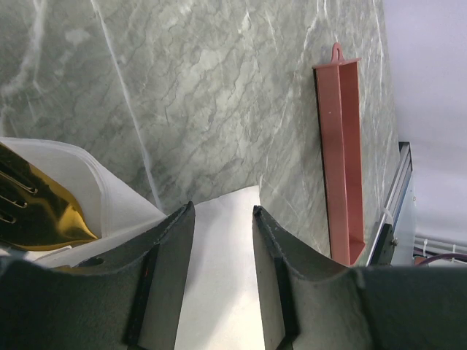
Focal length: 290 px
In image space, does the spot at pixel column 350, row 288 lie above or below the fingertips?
In the image, the spot at pixel column 350, row 288 is below the fingertips.

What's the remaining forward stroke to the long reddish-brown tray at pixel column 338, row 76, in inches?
Still 5.2 inches.

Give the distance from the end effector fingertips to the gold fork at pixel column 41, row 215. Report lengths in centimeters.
Approximately 7.9 centimeters.

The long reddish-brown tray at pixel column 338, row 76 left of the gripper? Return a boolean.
False

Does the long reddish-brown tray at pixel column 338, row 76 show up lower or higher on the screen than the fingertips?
The long reddish-brown tray at pixel column 338, row 76 is higher in the image.

